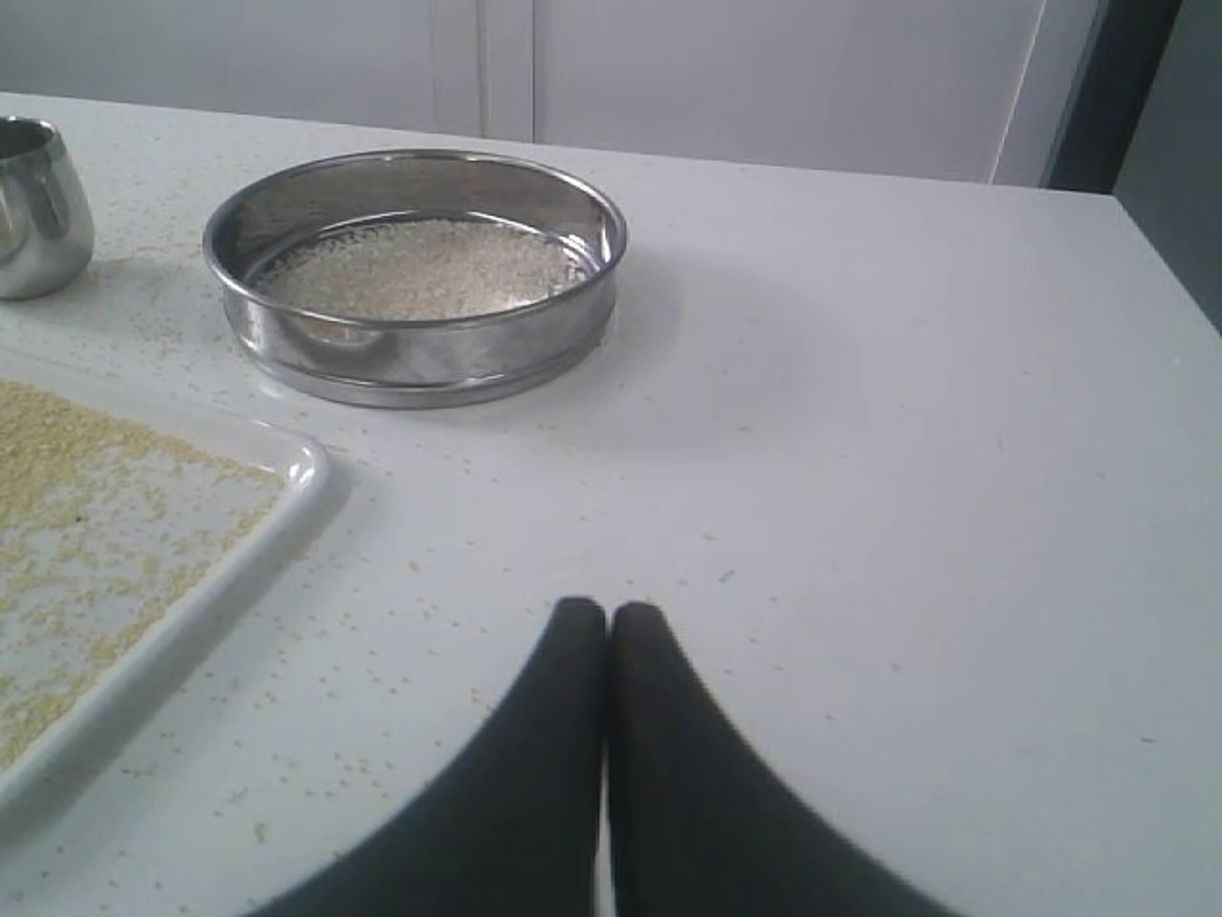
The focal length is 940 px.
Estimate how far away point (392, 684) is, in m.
0.305
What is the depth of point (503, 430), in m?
0.417
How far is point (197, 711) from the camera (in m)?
0.296
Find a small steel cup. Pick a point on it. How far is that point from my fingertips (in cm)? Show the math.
Where the fingertips would meet: pixel (603, 662), depth ≈ 12.0 cm
Small steel cup: pixel (44, 209), depth ≈ 48.4 cm
Forward = object depth - fingertip depth = 48.4 - 12.0 = 36.4 cm
Right of the fingertips ≈ -28.6 cm
Down from the fingertips ≈ -13.5 cm
Distance = sqrt(forward^2 + right^2 + down^2) = sqrt(36.4^2 + (-28.6)^2 + (-13.5)^2) = 48.2 cm
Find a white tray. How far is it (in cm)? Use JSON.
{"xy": [197, 501], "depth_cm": 37.2}
